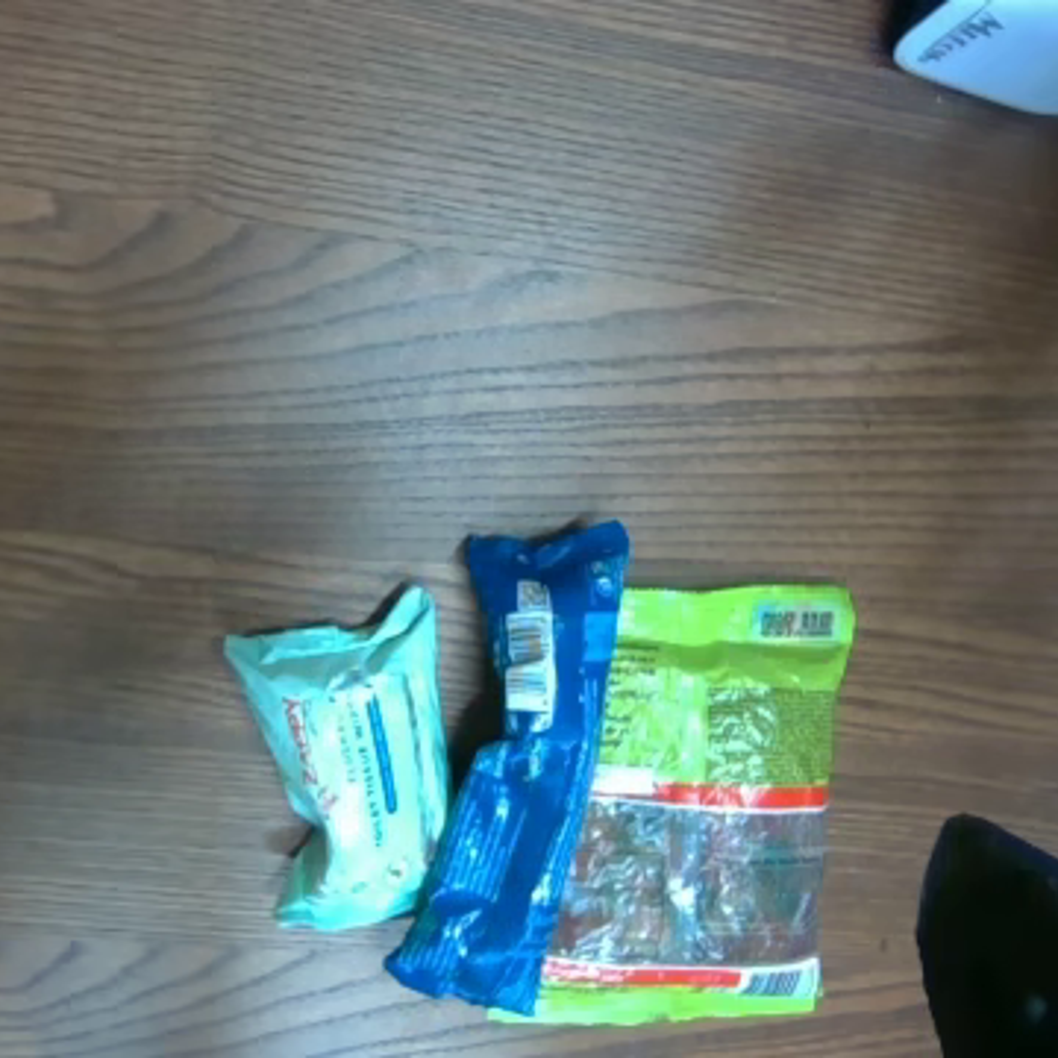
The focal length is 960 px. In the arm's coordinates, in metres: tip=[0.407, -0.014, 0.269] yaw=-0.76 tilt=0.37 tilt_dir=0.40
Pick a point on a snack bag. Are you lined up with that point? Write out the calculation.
Snack bag: at (336, 680)
Spot straight below the gripper: (288, 538)
Offset right in the picture: about 0.015 m
Offset up in the picture: about -0.048 m
Picture right, in the arm's axes = (cos(yaw), sin(yaw)) = (cos(-0.76), sin(-0.76)) = (0.725, -0.689)
Picture up, in the arm's axes = (-sin(yaw), cos(yaw)) = (0.689, 0.725)
Move = offset right * picture right + offset up * picture up = 0.015 * (0.725, -0.689) + (-0.048) * (0.689, 0.725) = (-0.022, -0.045) m
New position = tip + move = (0.407, -0.014) + (-0.022, -0.045) = (0.385, -0.059) m
Length of the move = sqrt((-0.022)^2 + (-0.045)^2) = 0.050 m
Lined up (within 0.02 m)? 0.050 >= 0.02, so no
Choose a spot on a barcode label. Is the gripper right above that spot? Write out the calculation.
Barcode label: at (789, 621)
Spot straight below the gripper: (288, 538)
Offset right in the picture: about 0.203 m
Offset up in the picture: about -0.035 m
Picture right, in the arm's axes = (cos(yaw), sin(yaw)) = (cos(-0.76), sin(-0.76)) = (0.725, -0.689)
Picture up, in the arm's axes = (-sin(yaw), cos(yaw)) = (0.689, 0.725)
Move = offset right * picture right + offset up * picture up = 0.203 * (0.725, -0.689) + (-0.035) * (0.689, 0.725) = (0.123, -0.165) m
New position = tip + move = (0.407, -0.014) + (0.123, -0.165) = (0.530, -0.179) m
Length of the move = sqrt(0.123^2 + (-0.165)^2) = 0.206 m
Lined up (within 0.02 m)? 0.206 >= 0.02, so no
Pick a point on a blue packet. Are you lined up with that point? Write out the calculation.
Blue packet: at (468, 956)
Spot straight below the gripper: (288, 538)
Offset right in the picture: about 0.065 m
Offset up in the picture: about -0.154 m
Picture right, in the arm's axes = (cos(yaw), sin(yaw)) = (cos(-0.76), sin(-0.76)) = (0.725, -0.689)
Picture up, in the arm's axes = (-sin(yaw), cos(yaw)) = (0.689, 0.725)
Move = offset right * picture right + offset up * picture up = 0.065 * (0.725, -0.689) + (-0.154) * (0.689, 0.725) = (-0.059, -0.156) m
New position = tip + move = (0.407, -0.014) + (-0.059, -0.156) = (0.348, -0.170) m
Length of the move = sqrt((-0.059)^2 + (-0.156)^2) = 0.167 m
Lined up (within 0.02 m)? 0.167 >= 0.02, so no
